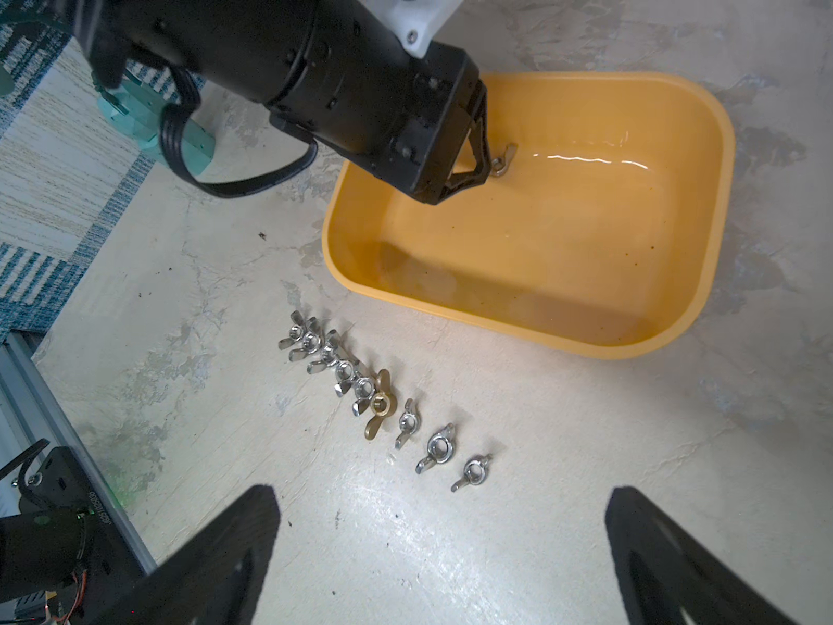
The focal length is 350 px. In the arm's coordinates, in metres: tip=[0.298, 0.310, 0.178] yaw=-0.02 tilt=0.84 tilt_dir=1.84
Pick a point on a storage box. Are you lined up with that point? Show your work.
Storage box: at (705, 280)
Spot straight below the gripper: (513, 467)
Error right in the picture ≈ 0.108 m
Error up in the picture ≈ 0.088 m
Picture right, in the arm's axes = (cos(yaw), sin(yaw)) = (cos(-0.02), sin(-0.02)) = (1.000, -0.020)
Picture up, in the arm's axes = (-sin(yaw), cos(yaw)) = (0.020, 1.000)
Move = error right × picture right + error up × picture up = 0.108 × (1.000, -0.020) + 0.088 × (0.020, 1.000) = (0.110, 0.086) m
Goal = tip + move = (0.298, 0.310) + (0.110, 0.086) = (0.408, 0.396) m
Length of the move = √(0.110² + 0.086²) = 0.140 m
Lined up (within 0.02 m)? 0.140 ≥ 0.02, so no
